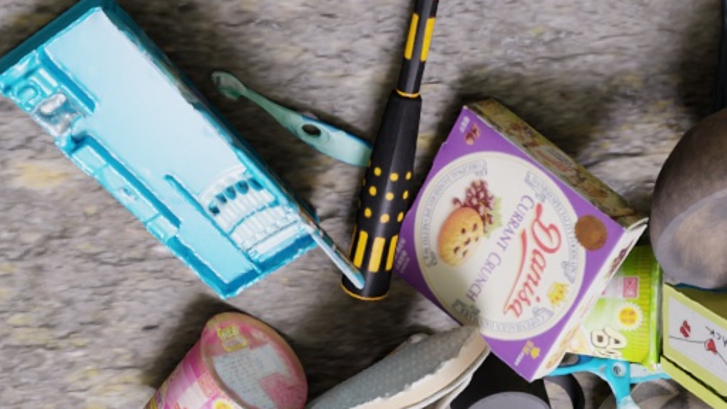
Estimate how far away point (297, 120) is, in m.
0.885
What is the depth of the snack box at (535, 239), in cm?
92.5
